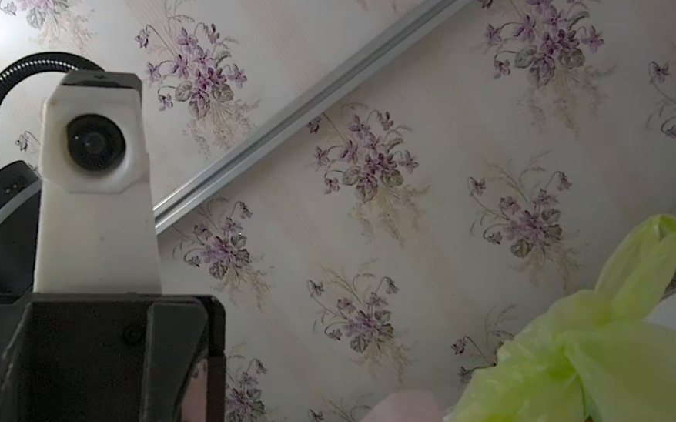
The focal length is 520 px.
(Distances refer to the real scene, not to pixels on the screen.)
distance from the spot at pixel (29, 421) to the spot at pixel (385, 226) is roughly 0.553 m
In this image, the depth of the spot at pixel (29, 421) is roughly 0.159 m.
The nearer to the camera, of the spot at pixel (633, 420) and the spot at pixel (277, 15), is the spot at pixel (633, 420).
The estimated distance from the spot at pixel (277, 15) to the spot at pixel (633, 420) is 0.469 m.
